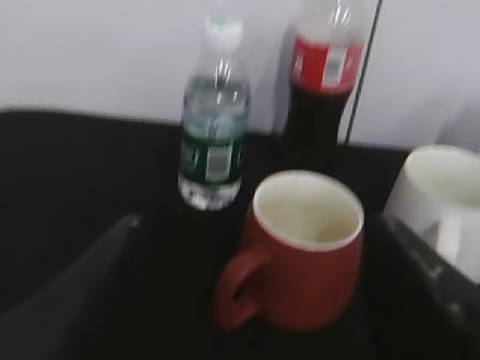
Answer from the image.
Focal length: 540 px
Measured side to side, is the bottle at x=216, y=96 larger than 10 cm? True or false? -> false
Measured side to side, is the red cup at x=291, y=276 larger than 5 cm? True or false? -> true
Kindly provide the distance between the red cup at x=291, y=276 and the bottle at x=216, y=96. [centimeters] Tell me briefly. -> The distance separating the red cup at x=291, y=276 and the bottle at x=216, y=96 is roughly 15.7 cm.
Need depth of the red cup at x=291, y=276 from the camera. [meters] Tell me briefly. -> From the viewpoint of this photo, the red cup at x=291, y=276 is 0.352 m away.
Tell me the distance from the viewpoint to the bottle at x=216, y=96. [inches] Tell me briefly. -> From the lens, the bottle at x=216, y=96 is about 17.2 in away.
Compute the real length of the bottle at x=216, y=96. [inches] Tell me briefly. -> End to end, the bottle at x=216, y=96 spans about 6.7 in.
